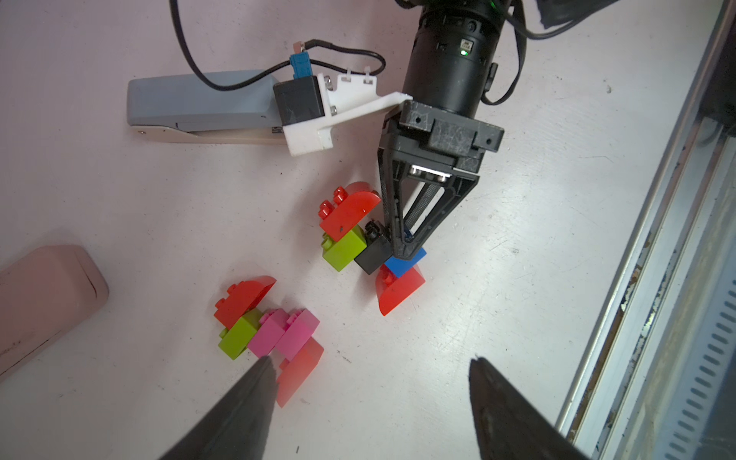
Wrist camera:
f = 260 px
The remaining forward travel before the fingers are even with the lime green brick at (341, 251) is 4.4 in.
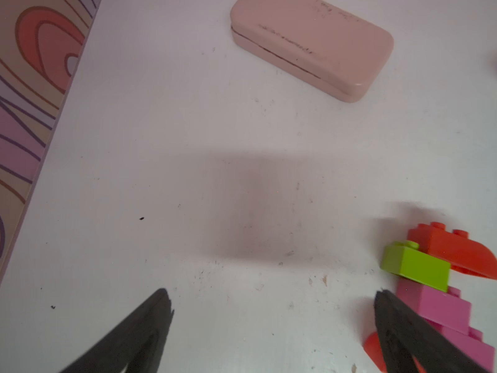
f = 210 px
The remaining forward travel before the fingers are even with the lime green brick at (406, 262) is 1.8 in.
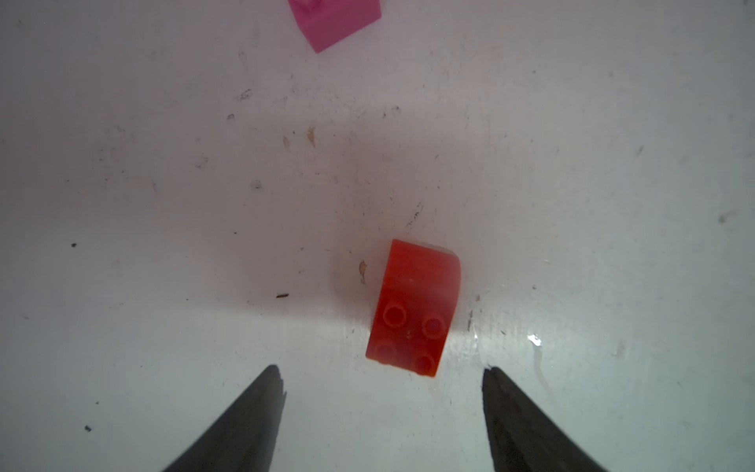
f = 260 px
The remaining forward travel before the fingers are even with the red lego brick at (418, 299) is 0.8 in.
